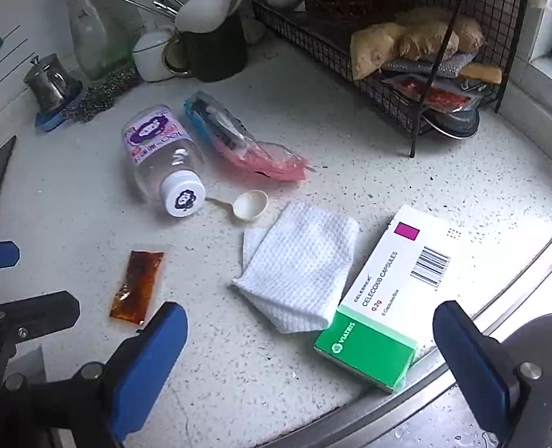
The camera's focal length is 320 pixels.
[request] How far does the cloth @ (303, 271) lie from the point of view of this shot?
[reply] 23.0 centimetres
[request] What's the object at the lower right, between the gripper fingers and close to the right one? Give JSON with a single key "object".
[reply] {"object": "white and green box of celecoxib capsules"}
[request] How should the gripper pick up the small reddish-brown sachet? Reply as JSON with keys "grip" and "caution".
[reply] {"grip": "pinch gently by an edge", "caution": "don't squeeze hard, it could burst and leak"}
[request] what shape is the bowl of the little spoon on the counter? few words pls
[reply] rounded, shallow oval
